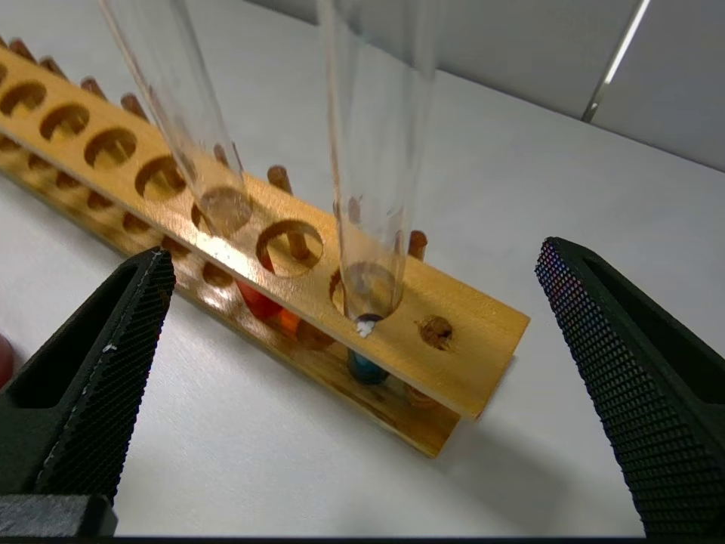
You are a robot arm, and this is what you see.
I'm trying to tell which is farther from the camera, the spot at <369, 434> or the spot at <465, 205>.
spot at <465, 205>
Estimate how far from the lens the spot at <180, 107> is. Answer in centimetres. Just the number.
12.2
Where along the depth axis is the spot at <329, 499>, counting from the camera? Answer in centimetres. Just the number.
20.3
